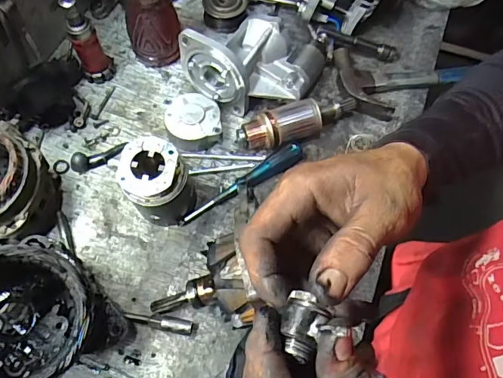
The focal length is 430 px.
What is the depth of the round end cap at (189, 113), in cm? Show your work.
Opposite edges: (163, 117), (220, 116)
Actual span across the line of sight ≈ 8.2 cm
Span in the image = sqrt((220 - 163)^2 + (117 - 116)^2) = 57 px
Distance = focal length * actual span / span in the image = 430 * 8.2 / 57 = 61.9 cm
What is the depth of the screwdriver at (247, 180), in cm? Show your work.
Opposite edges: (180, 224), (301, 147)
Actual span across the line of sight ≈ 19.7 cm
Span in the image = sqrt((301 - 180)^2 + (224 - 147)^2) = 143 px
Distance = focal length * actual span / span in the image = 430 * 19.7 / 143 = 59.2 cm
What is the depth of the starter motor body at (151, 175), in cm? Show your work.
Opposite edges: (129, 142), (180, 221)
Actual span across the line of sight ≈ 11.7 cm
Span in the image = sqrt((180 - 129)^2 + (221 - 142)^2) = 94 px
Distance = focal length * actual span / span in the image = 430 * 11.7 / 94 = 53.5 cm
